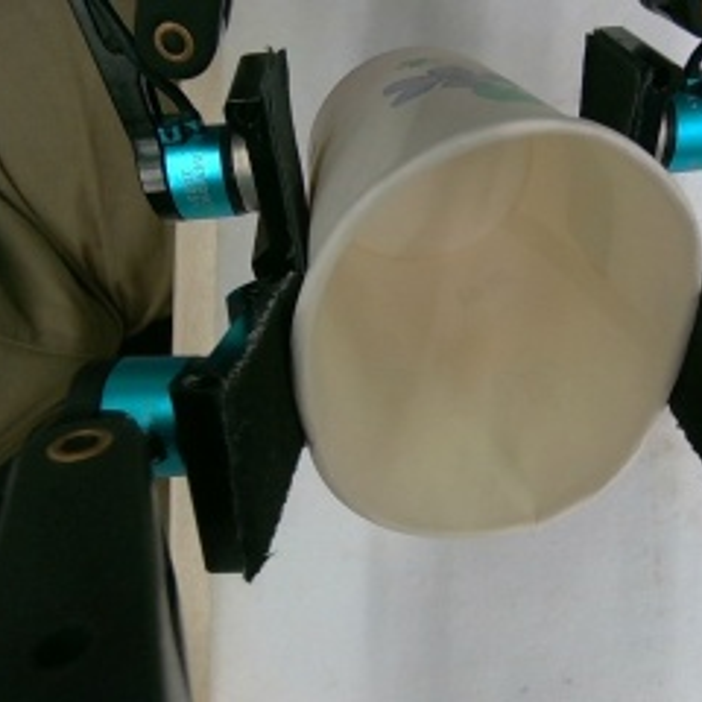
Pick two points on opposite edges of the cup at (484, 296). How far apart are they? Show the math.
Physical size ≈ 5.6 cm
Endpoints: (306, 279), (691, 317)
Size in pixels = √((691 - 306)² + (317 - 279)²) = 387 px
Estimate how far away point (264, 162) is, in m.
0.089
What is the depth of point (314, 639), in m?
0.197
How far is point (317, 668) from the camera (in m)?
0.196
